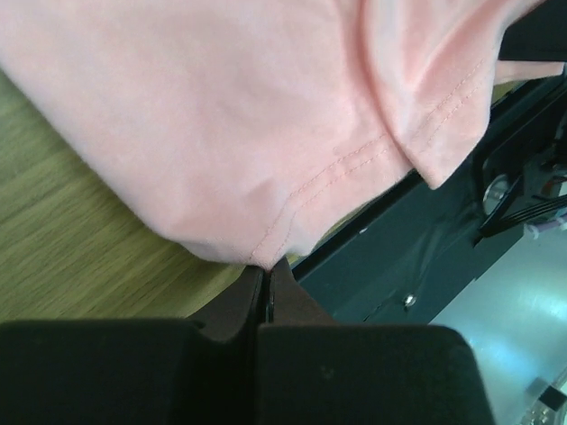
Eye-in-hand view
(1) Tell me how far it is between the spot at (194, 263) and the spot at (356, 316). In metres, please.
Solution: 0.119
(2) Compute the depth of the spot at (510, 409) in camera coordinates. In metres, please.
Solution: 0.474
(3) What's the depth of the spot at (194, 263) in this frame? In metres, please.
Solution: 0.153
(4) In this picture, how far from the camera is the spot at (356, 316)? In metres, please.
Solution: 0.224
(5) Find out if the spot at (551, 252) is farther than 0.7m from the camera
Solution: No.
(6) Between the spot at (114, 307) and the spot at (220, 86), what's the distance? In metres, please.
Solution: 0.096
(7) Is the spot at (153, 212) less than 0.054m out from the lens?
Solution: No.
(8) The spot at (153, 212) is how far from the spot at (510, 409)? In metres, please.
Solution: 0.565
